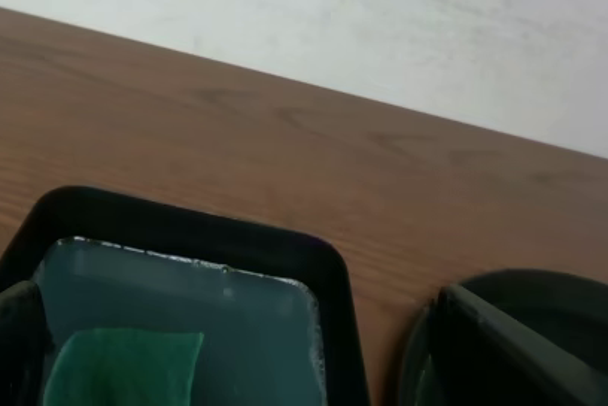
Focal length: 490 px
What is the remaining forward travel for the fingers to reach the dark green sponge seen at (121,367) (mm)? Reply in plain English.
The forward distance from the fingertips along the gripper's axis to the dark green sponge seen at (121,367) is 81 millimetres.
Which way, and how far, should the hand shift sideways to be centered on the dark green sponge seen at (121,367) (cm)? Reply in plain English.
Measured left/right from the fingertips, the dark green sponge seen at (121,367) sits 5.3 centimetres to the left.
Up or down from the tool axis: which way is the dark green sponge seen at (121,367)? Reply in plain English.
In the gripper's frame, pointing straight at the dark green sponge seen at (121,367) requires the gripper to move down.
